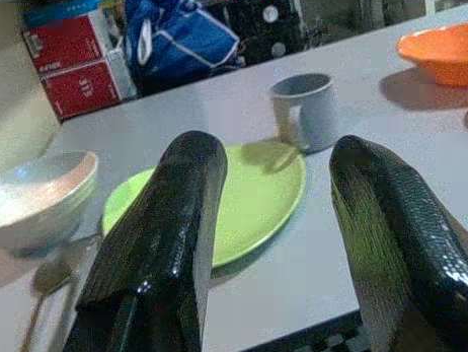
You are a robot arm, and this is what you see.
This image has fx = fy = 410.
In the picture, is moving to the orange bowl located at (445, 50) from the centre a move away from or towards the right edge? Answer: towards
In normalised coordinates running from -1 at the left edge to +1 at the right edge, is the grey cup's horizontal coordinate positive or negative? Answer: positive
